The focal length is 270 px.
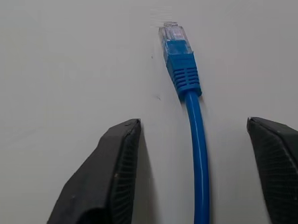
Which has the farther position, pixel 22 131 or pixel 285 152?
pixel 22 131

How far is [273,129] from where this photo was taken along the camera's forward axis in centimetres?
7.9

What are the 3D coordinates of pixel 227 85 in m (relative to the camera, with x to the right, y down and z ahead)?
(0.036, -0.012, 0.118)

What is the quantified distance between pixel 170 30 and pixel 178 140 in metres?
0.057

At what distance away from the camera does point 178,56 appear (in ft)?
0.368

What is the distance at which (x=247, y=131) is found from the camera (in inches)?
4.03

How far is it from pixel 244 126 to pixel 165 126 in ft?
0.108

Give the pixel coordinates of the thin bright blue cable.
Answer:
(188,86)

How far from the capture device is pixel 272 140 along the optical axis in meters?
0.077

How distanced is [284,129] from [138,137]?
0.165 feet

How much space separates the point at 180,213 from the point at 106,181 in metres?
0.038

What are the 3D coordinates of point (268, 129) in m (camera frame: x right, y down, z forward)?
(0.038, 0.006, 0.081)

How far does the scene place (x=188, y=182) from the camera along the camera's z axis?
0.096m

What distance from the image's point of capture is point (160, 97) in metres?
0.116

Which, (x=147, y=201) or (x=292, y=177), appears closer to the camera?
(x=292, y=177)

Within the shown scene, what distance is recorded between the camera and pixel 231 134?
0.346 feet

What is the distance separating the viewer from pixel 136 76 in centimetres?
12.1
